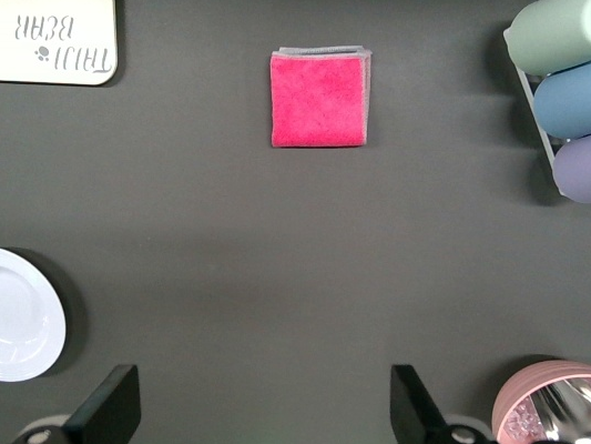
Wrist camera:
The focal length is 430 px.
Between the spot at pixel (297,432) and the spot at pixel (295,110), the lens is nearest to the spot at pixel (295,110).
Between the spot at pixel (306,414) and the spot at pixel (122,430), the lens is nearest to the spot at pixel (122,430).
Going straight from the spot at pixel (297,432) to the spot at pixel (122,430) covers 59 cm.
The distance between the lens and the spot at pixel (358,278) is 60 cm.
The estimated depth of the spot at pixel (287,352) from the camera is 64 cm.
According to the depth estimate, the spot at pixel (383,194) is 57 cm from the camera.
